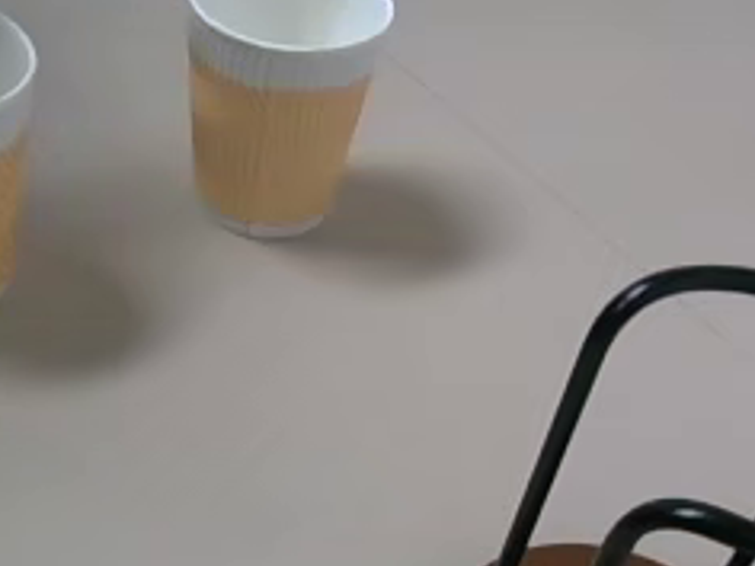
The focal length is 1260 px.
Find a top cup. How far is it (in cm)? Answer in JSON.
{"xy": [292, 23], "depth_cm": 43.5}
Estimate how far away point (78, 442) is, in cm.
38.0
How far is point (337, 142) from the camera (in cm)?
44.1
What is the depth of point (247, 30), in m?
0.437
